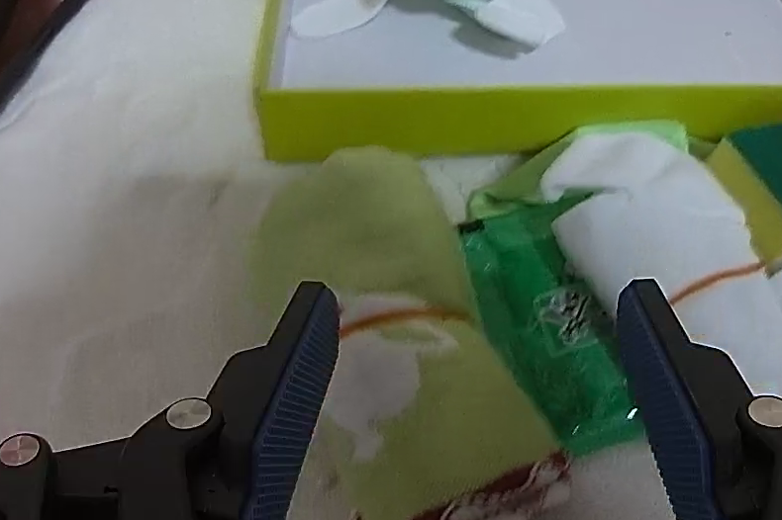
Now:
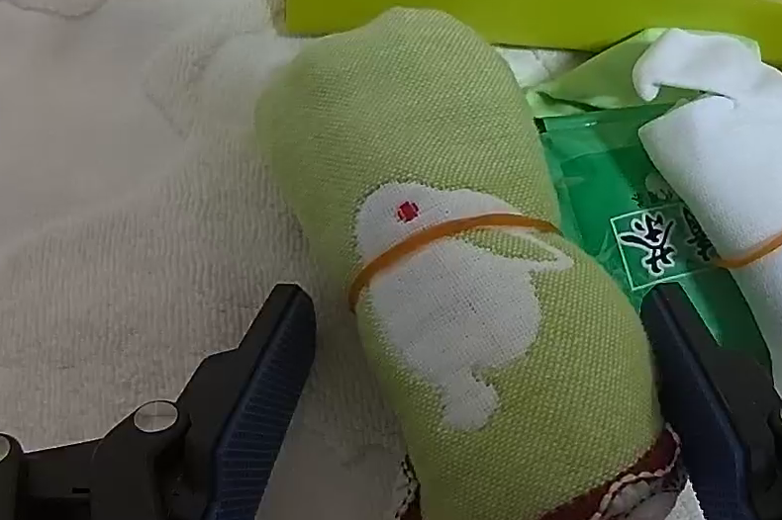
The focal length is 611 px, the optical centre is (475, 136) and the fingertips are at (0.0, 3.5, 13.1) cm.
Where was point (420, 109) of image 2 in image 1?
[352, 234]
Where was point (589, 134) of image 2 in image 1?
[519, 228]
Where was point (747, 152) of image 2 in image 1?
[637, 239]
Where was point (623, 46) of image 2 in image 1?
[555, 147]
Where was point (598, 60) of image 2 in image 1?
[535, 160]
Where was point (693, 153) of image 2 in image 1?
[588, 243]
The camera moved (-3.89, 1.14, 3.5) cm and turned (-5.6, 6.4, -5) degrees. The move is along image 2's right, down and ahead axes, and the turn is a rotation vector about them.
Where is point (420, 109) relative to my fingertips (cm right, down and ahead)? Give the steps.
Match in image 1: (352, 234)
Lens distortion: small
Without the rotation = (352, 234) rotated by (5.6, -6.4, 5) degrees = (275, 161)
Parallax in x = 275 - 420 = -145 px
Pixels from centre = 275 - 475 = -200 px
Depth = (focal length × move right - pixels from centre × move ahead) / parallax = (611 × (-3.89) - (-200) × 3.5) / (-145) = (-2376.79 - (-700)) / (-145) = -1676.79 / (-145) = 11.6 cm
Right of the camera = (x - centre x) × depth / focal length = (420 - 475) × 11.6 / 611 = -1.0 cm
Down from the camera = (y - centre y) × depth / focal length = (109 - 136) × 11.6 / 611 = -0.5 cm
From the fingertips = (right, down, depth) - fingertips = (-1.0, -0.5, 11.6) - (0.0, 3.5, 13.1) = (-1.0, -4.0, -1.5) cm
Between the fingers? no
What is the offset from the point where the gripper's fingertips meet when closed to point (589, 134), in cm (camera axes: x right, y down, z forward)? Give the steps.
Match in image 1: (519, 228)
Lens distortion: small
Without the rotation = (519, 228) rotated by (5.6, -6.4, 5) degrees = (445, 168)
Parallax in x = 445 - 589 = -144 px
Pixels from centre = 445 - 475 = -30 px
Depth = (focal length × move right - pixels from centre × move ahead) / parallax = (611 × (-3.89) - (-30) × 3.5) / (-144) = (-2376.79 - (-105)) / (-144) = -2271.79 / (-144) = 15.8 cm
Right of the camera = (x - centre x) × depth / focal length = (589 - 475) × 15.8 / 611 = 2.9 cm
Down from the camera = (y - centre y) × depth / focal length = (134 - 136) × 15.8 / 611 = -0.1 cm
From the fingertips = (right, down, depth) - fingertips = (2.9, -0.1, 15.8) - (0.0, 3.5, 13.1) = (2.9, -3.6, 2.7) cm
Between the fingers? no
